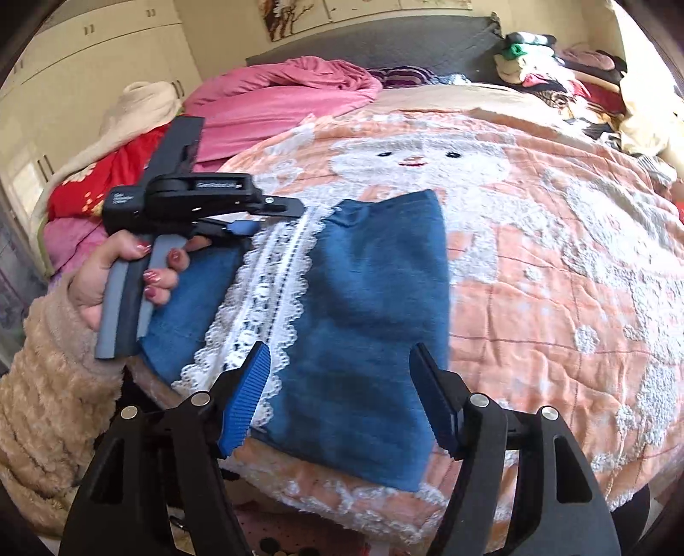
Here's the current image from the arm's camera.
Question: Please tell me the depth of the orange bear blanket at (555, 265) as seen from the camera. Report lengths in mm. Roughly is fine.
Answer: 168 millimeters

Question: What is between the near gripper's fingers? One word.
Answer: Nothing

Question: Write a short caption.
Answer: Blue fabric and grippers by a bed

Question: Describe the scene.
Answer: A bedroom with a bed covered by an orange and white blanket showing a bear's face. A hand with painted nails holds a black and grey gripper near blue fabric with white lace trim. Pink bedding and piles of clothes lie further back, with pale cupboards on the left.

